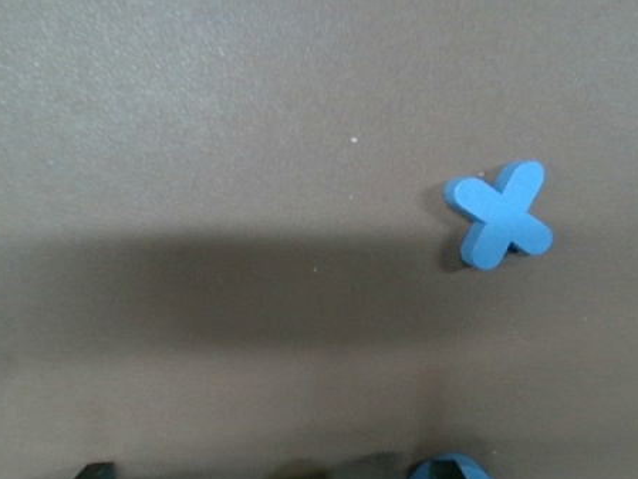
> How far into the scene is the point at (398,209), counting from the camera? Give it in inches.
About 5.7 inches
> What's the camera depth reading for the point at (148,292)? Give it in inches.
About 5.4 inches
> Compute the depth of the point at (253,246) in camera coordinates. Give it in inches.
About 5.5 inches
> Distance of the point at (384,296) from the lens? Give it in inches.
About 5.8 inches
